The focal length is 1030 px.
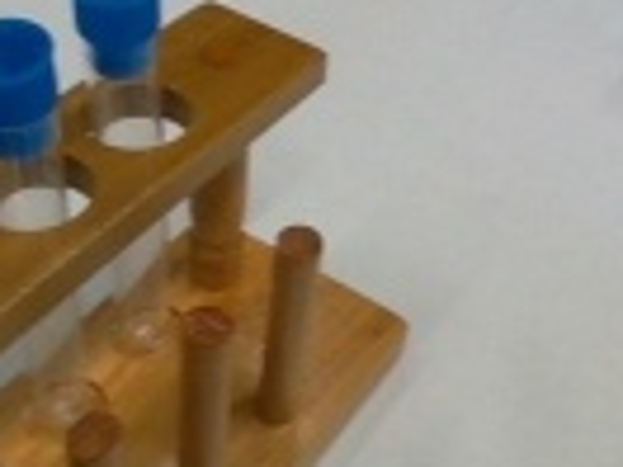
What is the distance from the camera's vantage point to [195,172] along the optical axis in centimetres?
20.6

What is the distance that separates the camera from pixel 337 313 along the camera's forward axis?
0.890ft

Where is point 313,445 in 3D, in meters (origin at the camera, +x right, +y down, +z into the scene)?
(0.001, 0.050, 0.246)

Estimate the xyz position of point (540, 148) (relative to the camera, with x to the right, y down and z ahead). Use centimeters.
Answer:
(7.9, -3.0, 35.3)

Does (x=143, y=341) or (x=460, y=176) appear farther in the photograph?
(x=460, y=176)

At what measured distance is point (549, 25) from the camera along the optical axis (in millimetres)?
413

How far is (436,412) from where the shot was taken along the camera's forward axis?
0.27 m

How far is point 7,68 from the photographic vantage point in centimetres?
16.0

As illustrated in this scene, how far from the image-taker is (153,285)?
24.7 centimetres

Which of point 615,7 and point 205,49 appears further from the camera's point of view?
point 615,7

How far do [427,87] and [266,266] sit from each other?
0.406 ft

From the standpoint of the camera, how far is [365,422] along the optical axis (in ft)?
0.87

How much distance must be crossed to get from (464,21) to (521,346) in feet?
0.56

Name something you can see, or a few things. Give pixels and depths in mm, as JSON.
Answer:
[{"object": "wooden rack", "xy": [143, 375], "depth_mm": 251}]

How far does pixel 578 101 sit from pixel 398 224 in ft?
0.34

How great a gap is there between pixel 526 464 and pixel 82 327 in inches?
4.53

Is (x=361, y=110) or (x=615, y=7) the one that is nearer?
(x=361, y=110)

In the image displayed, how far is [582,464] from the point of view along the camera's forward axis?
0.26 metres
